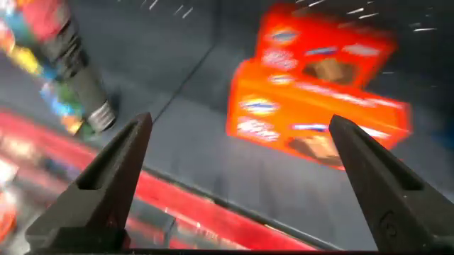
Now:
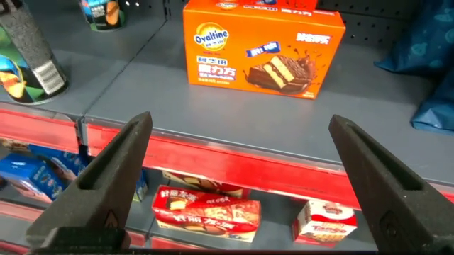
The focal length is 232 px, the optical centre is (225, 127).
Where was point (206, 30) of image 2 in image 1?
[252, 99]
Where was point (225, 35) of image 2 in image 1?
[272, 107]
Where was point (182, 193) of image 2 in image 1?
hidden
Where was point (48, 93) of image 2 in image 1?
[101, 129]
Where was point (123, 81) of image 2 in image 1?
[166, 120]
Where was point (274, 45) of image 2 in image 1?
[321, 126]
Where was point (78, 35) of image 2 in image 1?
[130, 55]
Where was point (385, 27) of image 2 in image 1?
[452, 91]
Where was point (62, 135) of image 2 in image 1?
hidden
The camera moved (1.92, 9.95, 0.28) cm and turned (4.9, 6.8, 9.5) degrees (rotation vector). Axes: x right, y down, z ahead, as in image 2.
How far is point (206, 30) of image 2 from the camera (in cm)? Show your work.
In image 1: (252, 99)
Lens distortion: small
Without the rotation = (252, 99) rotated by (-4.9, -6.8, -9.5) degrees = (221, 117)
Shift in y = 117 - 30 = 87 px
Pixels from centre = 117 - 127 = -10 px
Depth = (focal length · move down - pixels from centre · move ahead) / shift = (232 · 9.95 - (-10) · 0.28) / 87 = (2308.4 - (-2.8)) / 87 = 2311.2 / 87 = 26.6 cm
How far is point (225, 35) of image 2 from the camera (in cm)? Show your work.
In image 1: (272, 107)
Lens distortion: small
Without the rotation = (272, 107) rotated by (-4.9, -6.8, -9.5) degrees = (242, 122)
Shift in y = 122 - 35 = 87 px
Pixels from centre = 122 - 127 = -5 px
Depth = (focal length · move down - pixels from centre · move ahead) / shift = (232 · 9.95 - (-5) · 0.28) / 87 = (2308.4 - (-1.4)) / 87 = 2309.8 / 87 = 26.5 cm
